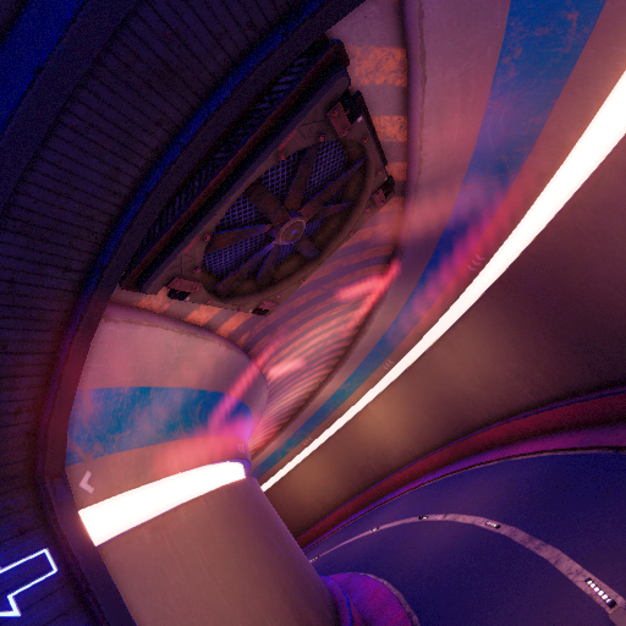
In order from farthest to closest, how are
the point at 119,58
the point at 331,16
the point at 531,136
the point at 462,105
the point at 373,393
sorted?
the point at 373,393
the point at 531,136
the point at 462,105
the point at 331,16
the point at 119,58

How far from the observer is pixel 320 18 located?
5859mm

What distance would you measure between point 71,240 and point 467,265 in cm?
1643

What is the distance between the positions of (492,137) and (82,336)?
1113 cm

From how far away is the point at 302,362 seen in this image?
85.4ft

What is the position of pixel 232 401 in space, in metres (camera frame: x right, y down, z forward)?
(-3.22, 3.61, 15.65)

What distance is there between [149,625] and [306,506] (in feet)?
131

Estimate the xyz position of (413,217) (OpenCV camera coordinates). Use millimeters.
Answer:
(3701, -3465, 14464)

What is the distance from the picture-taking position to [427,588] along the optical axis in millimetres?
14816

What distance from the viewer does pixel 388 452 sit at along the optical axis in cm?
3567

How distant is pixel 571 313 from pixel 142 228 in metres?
15.6

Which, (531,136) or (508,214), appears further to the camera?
(508,214)

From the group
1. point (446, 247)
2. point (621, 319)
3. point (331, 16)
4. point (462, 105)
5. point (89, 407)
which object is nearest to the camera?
point (331, 16)

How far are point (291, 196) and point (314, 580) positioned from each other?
14.7 meters

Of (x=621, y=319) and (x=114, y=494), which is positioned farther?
(x=621, y=319)

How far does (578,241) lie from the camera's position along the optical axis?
1275 centimetres

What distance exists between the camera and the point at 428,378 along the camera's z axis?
28.3m

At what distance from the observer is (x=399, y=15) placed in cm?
740

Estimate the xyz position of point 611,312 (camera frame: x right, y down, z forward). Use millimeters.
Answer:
(10411, 11, 13491)

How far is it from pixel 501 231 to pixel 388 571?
56.5ft

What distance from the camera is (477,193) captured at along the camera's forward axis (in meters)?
13.7

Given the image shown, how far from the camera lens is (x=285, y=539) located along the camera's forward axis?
15.2 metres

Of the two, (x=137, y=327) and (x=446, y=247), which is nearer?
(x=137, y=327)
